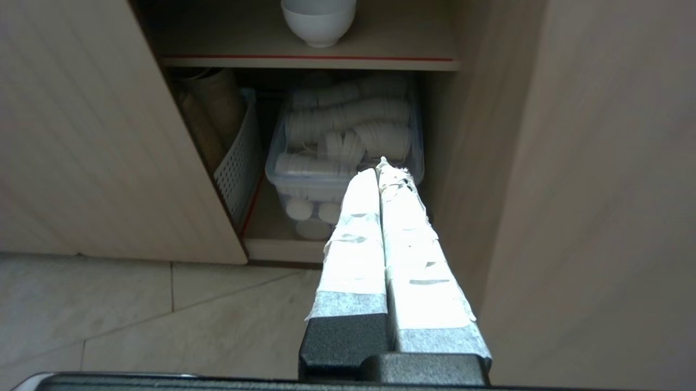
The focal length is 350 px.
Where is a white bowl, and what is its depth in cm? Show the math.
Position in the image: (317, 18)
Endpoints: (287, 23), (350, 23)
Apparent size = 350 − 287 = 63 px
Physical size ≈ 9.7 cm
Depth = focal length × physical size / apparent size = 350 × 9.7 / 63 = 53.9 cm
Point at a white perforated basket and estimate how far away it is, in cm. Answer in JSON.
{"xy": [237, 172], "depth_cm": 81.6}
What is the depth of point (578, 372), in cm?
26.5
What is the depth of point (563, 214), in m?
0.277
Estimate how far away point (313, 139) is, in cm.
78.4
